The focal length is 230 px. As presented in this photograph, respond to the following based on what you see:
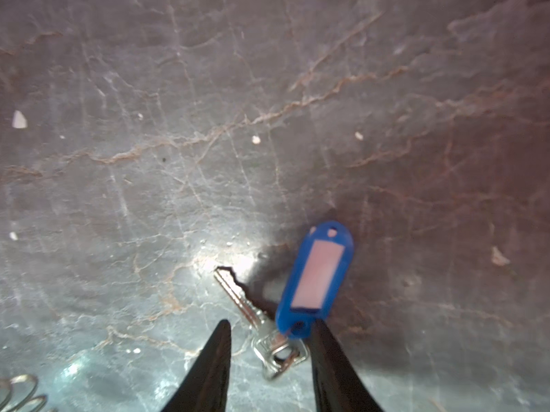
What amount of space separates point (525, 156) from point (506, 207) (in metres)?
0.016

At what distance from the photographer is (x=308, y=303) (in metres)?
0.095

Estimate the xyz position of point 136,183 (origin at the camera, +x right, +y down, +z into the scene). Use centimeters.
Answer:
(-6.5, -1.0, 10.6)

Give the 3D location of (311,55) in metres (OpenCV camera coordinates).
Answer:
(0.013, -0.050, 0.082)

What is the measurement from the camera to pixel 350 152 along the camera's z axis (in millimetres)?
86

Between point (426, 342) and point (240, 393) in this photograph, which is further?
point (240, 393)

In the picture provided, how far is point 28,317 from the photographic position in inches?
5.55

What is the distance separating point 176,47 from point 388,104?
8.4 cm

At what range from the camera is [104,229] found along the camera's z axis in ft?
0.378

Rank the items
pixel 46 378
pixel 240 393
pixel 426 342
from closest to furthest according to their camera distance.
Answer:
pixel 426 342, pixel 240 393, pixel 46 378

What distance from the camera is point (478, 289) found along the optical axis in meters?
0.086

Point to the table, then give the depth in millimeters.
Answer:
[155,142], 100 millimeters

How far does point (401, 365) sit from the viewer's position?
9.8cm

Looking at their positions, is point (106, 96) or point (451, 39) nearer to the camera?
point (451, 39)

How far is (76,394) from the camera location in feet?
0.477

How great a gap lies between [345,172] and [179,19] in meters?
0.085

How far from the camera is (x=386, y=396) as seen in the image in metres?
0.102

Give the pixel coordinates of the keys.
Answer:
(317, 278)

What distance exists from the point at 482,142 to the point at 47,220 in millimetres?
199
